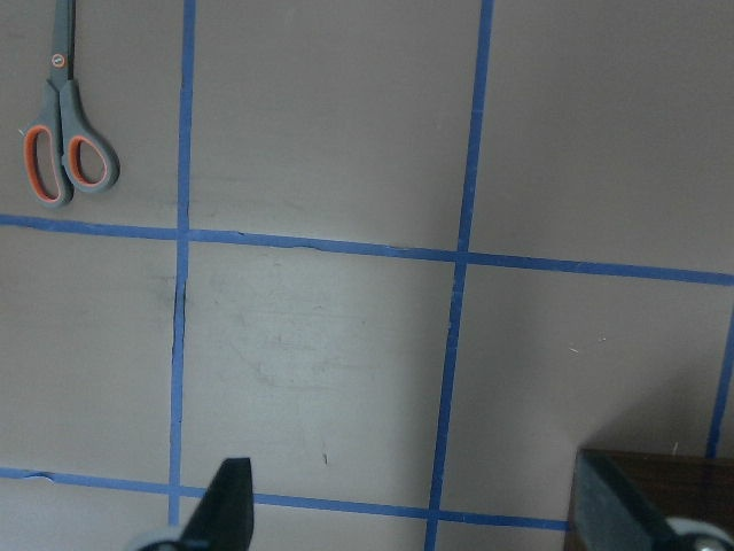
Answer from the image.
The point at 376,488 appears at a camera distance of 488 mm.
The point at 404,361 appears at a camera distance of 471 mm.
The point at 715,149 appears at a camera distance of 438 mm.
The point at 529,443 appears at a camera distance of 478 mm.
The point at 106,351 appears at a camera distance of 478 mm.
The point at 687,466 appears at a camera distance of 457 mm.
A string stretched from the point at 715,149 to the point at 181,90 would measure 447 mm.
